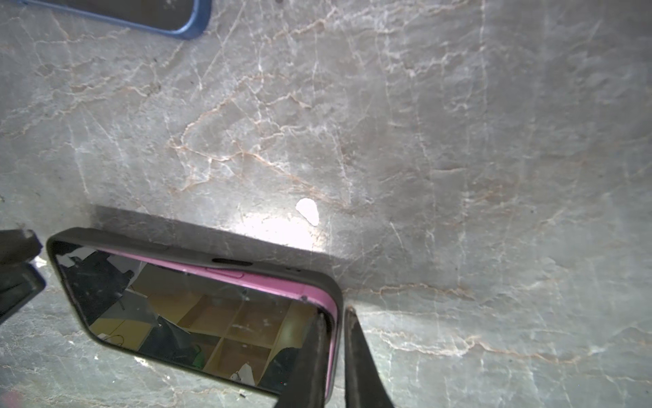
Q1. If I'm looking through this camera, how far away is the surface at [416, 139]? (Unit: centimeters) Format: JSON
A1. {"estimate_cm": 8.6}

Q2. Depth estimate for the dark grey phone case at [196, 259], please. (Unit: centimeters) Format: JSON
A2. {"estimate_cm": 10.7}

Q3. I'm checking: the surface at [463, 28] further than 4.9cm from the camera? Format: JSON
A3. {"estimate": true}

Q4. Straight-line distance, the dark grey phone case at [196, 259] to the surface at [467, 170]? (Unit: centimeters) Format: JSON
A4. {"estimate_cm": 12.2}

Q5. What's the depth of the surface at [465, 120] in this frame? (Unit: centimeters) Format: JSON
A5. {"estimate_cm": 8.2}

